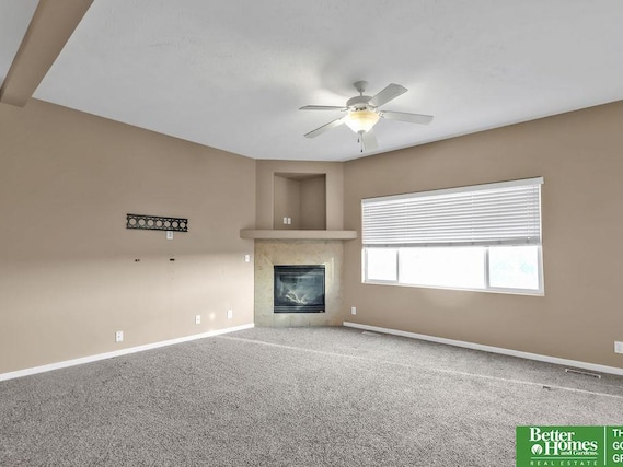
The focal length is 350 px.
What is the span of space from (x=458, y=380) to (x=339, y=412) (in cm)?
136

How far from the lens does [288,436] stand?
7.68 ft

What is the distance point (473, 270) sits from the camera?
4469 mm

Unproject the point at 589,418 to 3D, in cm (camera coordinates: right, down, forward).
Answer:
(206, 137, 251)

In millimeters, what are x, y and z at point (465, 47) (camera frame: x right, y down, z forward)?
(1159, -1394, 2571)

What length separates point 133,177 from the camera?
14.4 ft

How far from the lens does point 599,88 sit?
3.16 m

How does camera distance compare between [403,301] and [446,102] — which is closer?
[446,102]

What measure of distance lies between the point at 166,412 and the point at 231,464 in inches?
35.8

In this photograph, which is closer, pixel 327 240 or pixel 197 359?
pixel 197 359

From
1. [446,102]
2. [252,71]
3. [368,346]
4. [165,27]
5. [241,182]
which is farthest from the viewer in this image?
[241,182]

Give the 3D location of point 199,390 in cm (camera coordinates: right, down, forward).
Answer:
(-98, 139, 312)

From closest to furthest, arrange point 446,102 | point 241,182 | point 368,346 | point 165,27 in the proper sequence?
point 165,27, point 446,102, point 368,346, point 241,182

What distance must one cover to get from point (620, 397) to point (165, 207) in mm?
5207

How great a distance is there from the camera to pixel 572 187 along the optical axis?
3684mm

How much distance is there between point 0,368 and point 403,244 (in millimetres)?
4772

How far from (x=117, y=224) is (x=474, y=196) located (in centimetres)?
443

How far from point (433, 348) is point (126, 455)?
347cm

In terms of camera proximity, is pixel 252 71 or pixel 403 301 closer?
pixel 252 71

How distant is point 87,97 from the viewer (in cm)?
360

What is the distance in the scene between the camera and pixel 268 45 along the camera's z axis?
2588mm

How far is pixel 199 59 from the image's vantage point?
2827 mm

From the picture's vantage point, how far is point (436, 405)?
2.78 m
